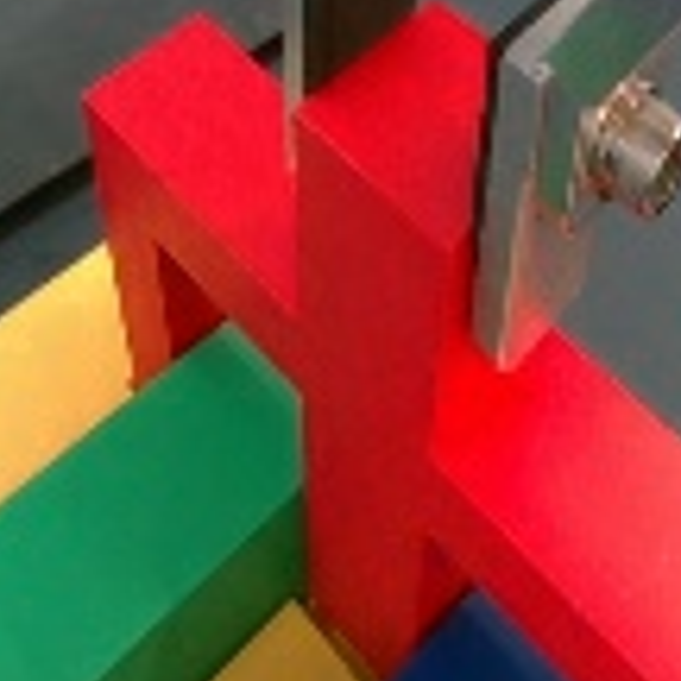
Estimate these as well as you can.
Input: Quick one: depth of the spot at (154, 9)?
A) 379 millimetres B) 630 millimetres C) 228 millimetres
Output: A)
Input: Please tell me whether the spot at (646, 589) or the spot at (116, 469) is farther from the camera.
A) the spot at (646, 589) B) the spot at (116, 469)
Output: B)
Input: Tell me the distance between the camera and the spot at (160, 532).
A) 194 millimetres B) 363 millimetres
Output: A)
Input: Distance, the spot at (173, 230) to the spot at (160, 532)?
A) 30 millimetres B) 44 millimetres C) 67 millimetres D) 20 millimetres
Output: B)
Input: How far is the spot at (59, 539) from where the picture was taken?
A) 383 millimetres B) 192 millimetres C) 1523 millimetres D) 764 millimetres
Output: B)
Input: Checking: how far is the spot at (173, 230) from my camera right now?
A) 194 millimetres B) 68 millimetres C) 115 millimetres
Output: A)
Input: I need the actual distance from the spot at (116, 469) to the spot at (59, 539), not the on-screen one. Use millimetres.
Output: 16 millimetres.
